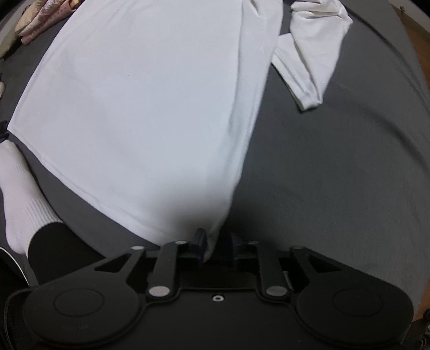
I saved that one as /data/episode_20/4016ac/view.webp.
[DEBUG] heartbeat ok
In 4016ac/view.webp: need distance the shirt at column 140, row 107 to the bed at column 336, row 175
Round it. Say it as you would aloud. Nineteen centimetres
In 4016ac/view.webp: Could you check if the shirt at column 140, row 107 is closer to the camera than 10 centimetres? No
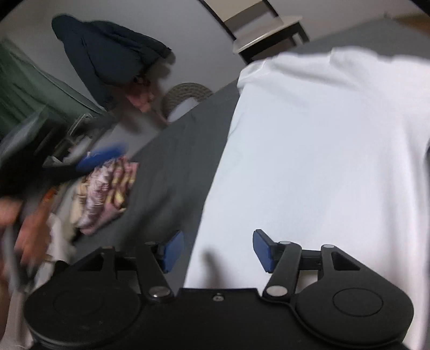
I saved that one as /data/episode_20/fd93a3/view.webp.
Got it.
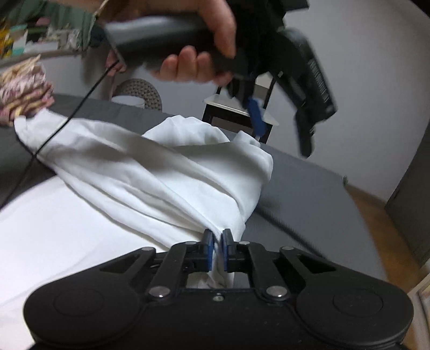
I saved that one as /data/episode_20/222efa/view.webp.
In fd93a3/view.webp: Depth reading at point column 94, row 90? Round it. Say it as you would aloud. Ninety-two centimetres
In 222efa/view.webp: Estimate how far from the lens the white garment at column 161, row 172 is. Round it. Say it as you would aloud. Twenty centimetres
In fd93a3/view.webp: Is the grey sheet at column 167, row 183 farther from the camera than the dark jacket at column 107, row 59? No
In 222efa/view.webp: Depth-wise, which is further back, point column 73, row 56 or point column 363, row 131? Point column 363, row 131
